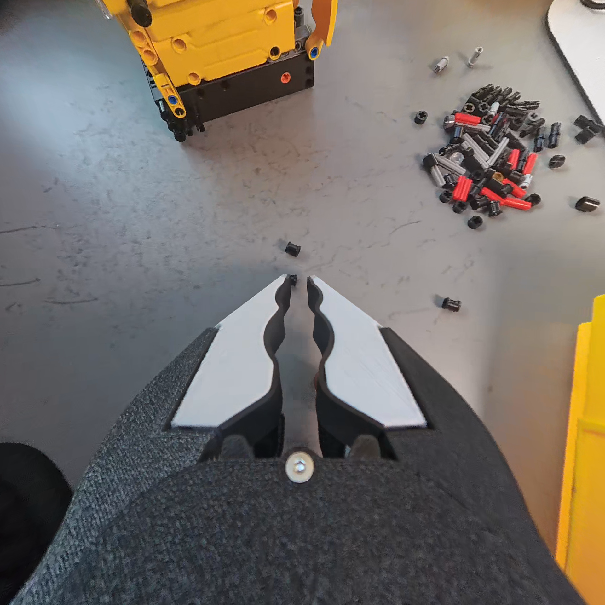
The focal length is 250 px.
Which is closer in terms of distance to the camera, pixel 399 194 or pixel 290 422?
pixel 290 422

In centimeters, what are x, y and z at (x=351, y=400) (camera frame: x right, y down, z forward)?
(1.3, 2.7, 6.9)

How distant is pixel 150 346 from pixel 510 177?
0.254 m

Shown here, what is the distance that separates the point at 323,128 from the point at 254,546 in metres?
0.213

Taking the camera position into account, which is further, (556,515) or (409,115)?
(409,115)

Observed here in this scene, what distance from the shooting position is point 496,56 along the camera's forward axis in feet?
0.603

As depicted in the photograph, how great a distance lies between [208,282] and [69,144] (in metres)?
0.143

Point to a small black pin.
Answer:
[292,279]

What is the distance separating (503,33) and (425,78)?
0.228 ft

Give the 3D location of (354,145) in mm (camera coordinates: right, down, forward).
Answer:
(36, -109, 176)

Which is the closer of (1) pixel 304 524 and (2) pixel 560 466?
(1) pixel 304 524

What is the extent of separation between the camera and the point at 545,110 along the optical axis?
177 mm

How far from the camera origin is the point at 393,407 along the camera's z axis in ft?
0.220

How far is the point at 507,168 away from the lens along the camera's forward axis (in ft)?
0.541

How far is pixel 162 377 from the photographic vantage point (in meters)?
0.075

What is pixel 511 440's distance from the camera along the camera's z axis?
145 millimetres

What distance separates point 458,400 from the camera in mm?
69

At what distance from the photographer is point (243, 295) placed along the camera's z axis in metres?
0.161
